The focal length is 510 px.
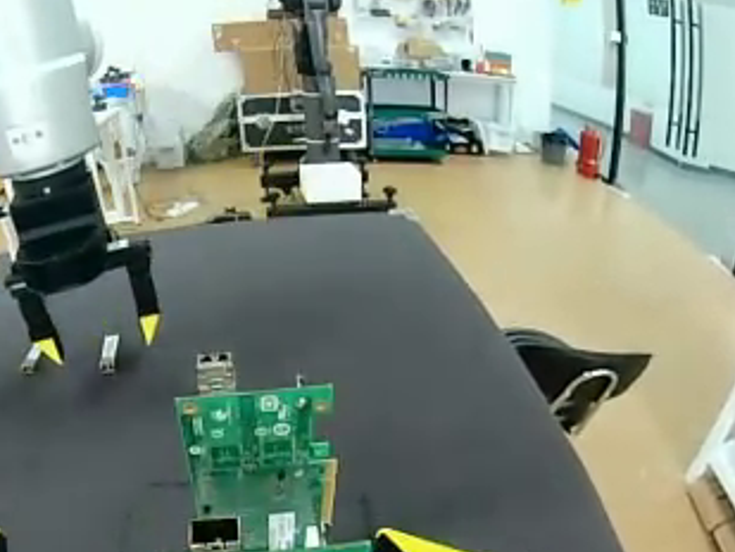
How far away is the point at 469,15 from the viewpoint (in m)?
3.633

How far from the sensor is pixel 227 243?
667mm

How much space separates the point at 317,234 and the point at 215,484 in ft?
1.707

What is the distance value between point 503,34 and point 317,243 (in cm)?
390.9

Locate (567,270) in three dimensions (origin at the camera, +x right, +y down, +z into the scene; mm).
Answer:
(1003, -64, 2363)

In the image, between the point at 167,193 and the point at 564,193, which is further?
the point at 564,193

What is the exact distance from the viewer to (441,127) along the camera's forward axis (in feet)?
12.347

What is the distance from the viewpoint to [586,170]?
393.5 centimetres

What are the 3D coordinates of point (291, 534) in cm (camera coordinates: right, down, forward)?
(-3.4, 13.4, 23.7)

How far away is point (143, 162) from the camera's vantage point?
331.4cm

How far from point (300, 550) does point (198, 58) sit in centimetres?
363.2

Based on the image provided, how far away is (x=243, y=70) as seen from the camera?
3082mm

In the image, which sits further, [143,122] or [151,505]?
[143,122]

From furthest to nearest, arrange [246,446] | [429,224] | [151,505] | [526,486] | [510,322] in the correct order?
[429,224]
[510,322]
[526,486]
[151,505]
[246,446]

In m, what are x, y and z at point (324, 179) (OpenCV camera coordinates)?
(-0.186, -0.455, 2.357)

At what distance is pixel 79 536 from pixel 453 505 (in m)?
0.257

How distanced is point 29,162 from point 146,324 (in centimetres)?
19.4

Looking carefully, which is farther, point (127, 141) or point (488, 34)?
point (488, 34)

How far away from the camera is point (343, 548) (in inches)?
5.24

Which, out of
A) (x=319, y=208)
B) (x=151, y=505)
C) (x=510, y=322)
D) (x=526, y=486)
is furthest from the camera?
(x=319, y=208)

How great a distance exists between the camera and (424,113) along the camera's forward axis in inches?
145.55

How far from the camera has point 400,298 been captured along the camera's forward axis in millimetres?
561
